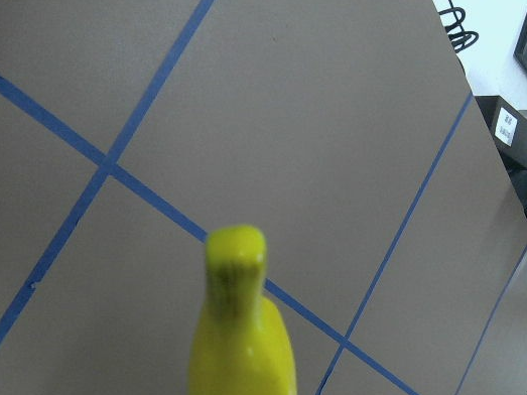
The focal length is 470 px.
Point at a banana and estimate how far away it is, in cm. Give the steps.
Pixel: (242, 394)
Endpoints: (191, 352), (291, 352)
Span in the image = 291 - 191 = 100 px
True span ≈ 3.2 cm
Distance = focal length * true span / span in the image = 470 * 3.2 / 100 = 15.0 cm
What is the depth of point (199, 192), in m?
0.410
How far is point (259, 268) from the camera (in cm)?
13.7
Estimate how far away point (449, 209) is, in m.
0.684
